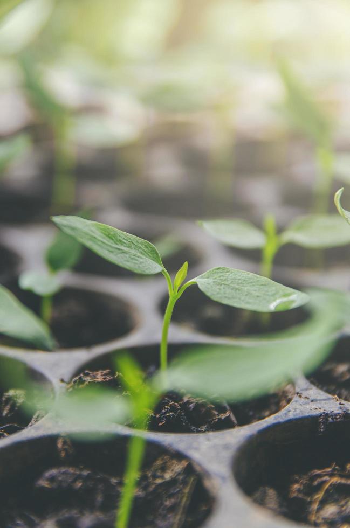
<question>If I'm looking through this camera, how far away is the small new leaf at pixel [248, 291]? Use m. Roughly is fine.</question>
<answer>0.15 m</answer>
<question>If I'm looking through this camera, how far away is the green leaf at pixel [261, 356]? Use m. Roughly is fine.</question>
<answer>0.14 m</answer>
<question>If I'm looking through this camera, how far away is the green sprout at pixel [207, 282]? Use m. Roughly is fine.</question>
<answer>0.15 m</answer>
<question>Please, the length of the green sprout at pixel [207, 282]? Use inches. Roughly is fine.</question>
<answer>2 in</answer>
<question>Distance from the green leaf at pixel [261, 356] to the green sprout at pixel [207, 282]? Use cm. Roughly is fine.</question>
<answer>2 cm</answer>
